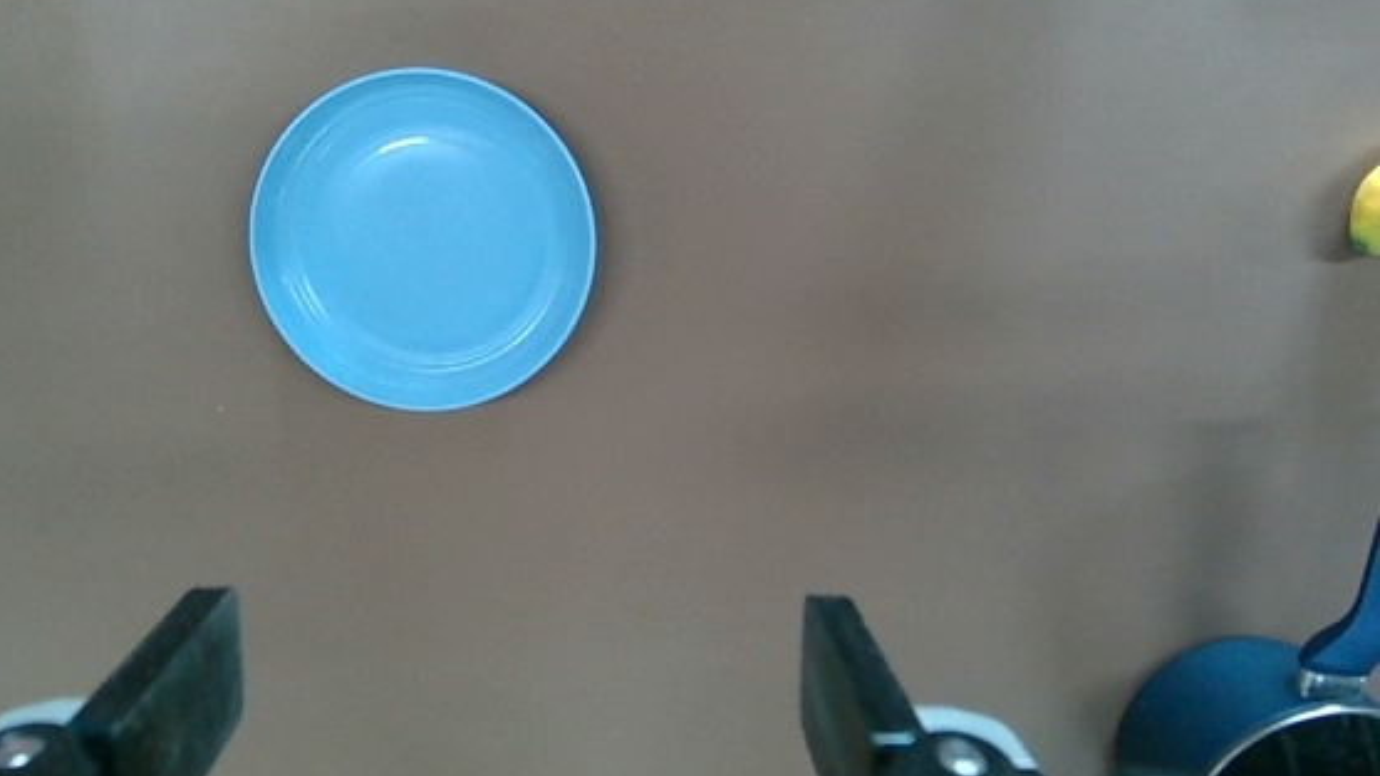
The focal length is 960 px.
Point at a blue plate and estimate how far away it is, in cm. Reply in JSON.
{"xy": [424, 241], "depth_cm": 56.7}
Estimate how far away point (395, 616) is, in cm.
61.4
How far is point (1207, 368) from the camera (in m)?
0.585
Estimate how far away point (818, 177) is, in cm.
56.6
